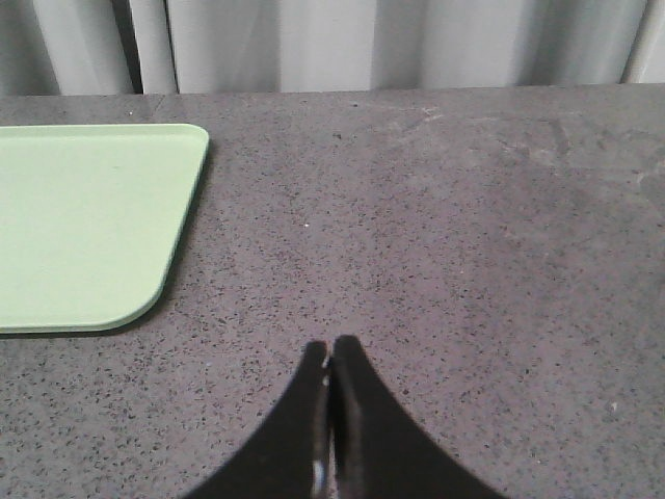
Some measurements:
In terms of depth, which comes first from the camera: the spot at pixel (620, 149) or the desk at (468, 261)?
desk at (468, 261)
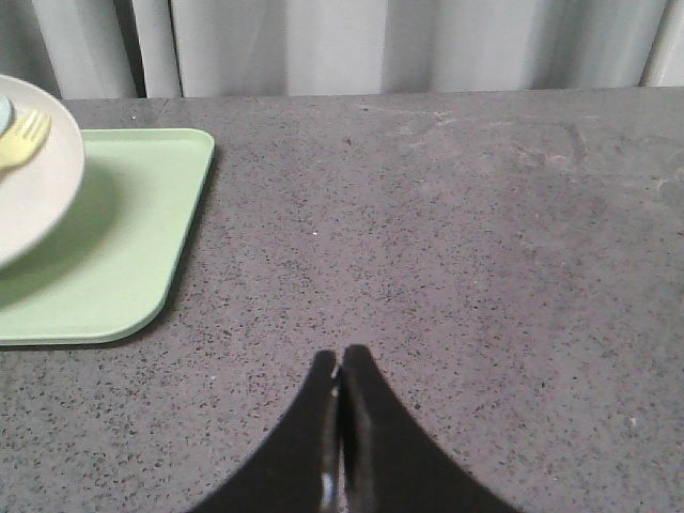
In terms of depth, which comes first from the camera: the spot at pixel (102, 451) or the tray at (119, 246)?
spot at pixel (102, 451)
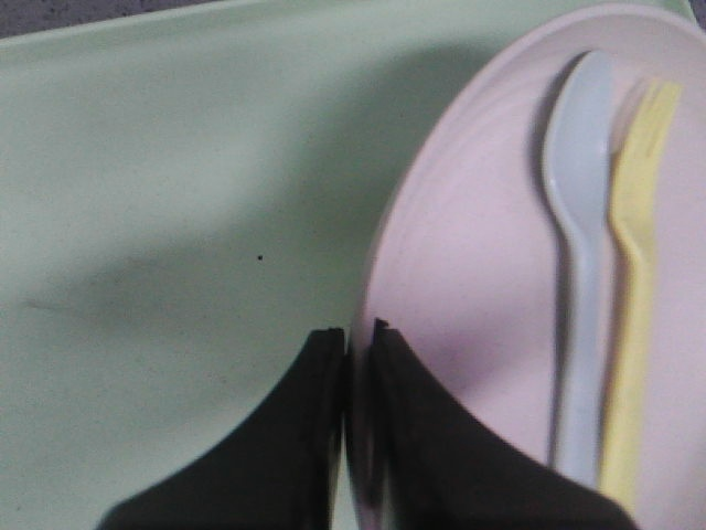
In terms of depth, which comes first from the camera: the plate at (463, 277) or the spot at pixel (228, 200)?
plate at (463, 277)
